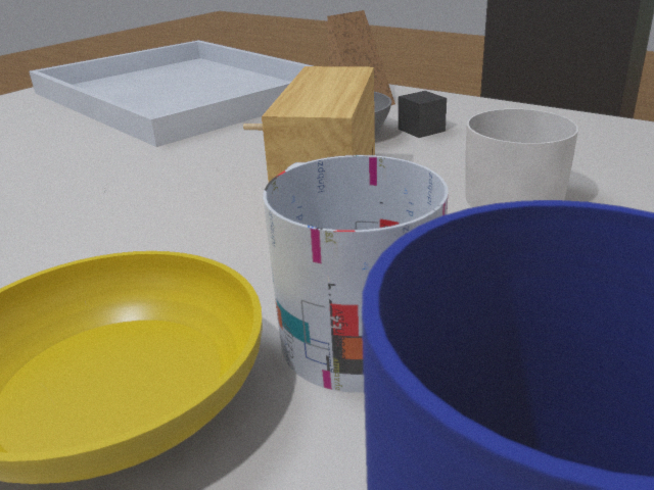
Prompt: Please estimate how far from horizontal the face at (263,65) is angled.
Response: Roughly 90 degrees

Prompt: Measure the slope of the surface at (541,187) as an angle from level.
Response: Roughly 87 degrees

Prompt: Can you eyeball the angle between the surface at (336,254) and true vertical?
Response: Roughly 0 degrees

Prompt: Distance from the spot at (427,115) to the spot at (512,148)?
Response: Roughly 16.4 cm

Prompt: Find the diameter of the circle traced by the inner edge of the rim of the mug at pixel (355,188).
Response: Roughly 7.0 cm

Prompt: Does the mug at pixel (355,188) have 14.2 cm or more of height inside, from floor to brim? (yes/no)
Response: No

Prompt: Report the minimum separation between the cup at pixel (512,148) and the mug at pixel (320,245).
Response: Roughly 10.6 cm

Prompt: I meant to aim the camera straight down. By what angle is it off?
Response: Roughly 61 degrees

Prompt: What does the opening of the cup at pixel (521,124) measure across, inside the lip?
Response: Roughly 6.5 cm

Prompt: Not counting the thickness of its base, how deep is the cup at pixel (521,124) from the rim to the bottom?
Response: Roughly 4.2 cm

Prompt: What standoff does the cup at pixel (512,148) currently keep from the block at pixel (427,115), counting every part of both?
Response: Roughly 9.9 cm

